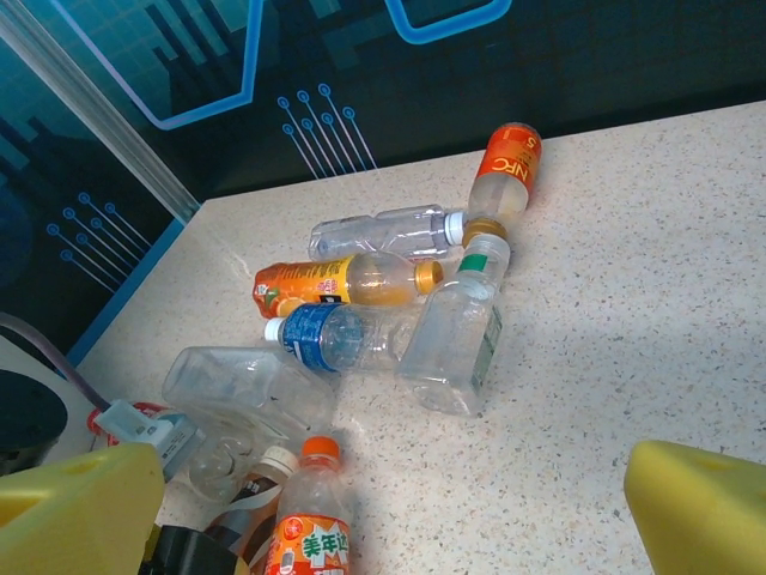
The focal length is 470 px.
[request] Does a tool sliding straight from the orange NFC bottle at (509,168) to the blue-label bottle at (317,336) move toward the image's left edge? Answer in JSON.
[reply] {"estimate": "yes"}
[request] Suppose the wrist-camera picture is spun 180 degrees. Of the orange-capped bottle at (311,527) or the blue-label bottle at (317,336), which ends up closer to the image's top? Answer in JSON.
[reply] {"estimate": "the orange-capped bottle"}
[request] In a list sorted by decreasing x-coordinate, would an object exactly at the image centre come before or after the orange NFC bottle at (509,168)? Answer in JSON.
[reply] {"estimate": "after"}
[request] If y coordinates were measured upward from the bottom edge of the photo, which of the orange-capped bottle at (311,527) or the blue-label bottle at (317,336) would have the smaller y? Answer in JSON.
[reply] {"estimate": "the orange-capped bottle"}
